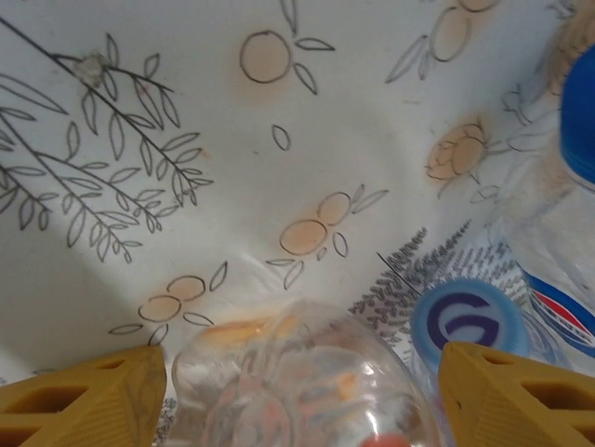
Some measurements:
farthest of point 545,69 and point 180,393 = point 180,393
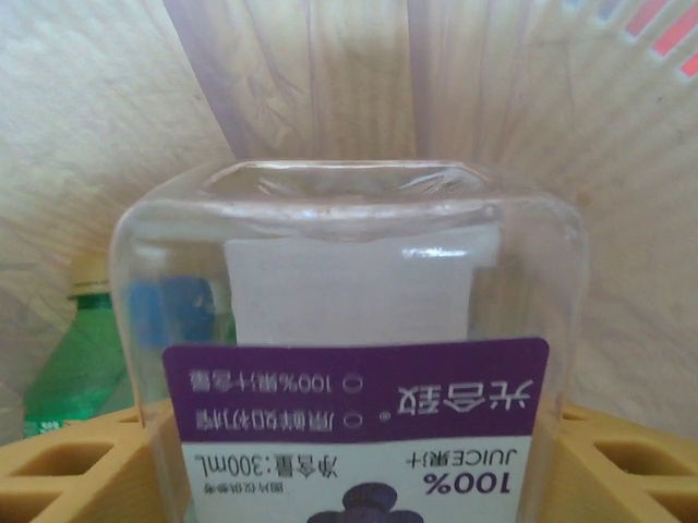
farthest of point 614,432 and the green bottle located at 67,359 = the green bottle located at 67,359
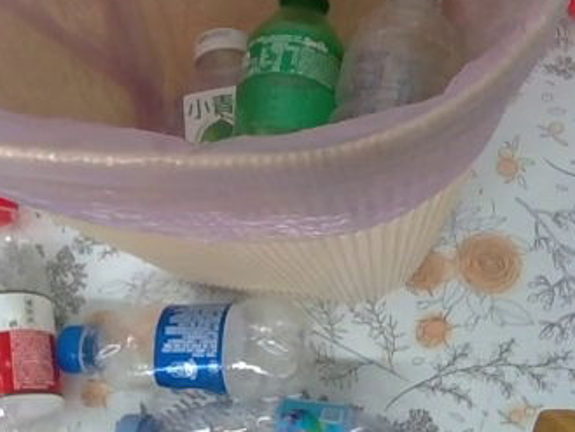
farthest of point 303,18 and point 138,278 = point 138,278
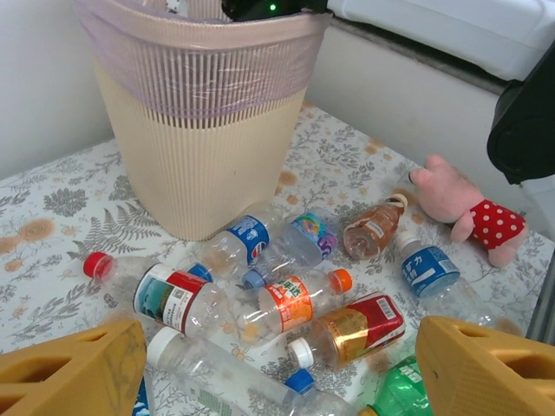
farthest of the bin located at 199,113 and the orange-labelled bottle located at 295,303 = the orange-labelled bottle
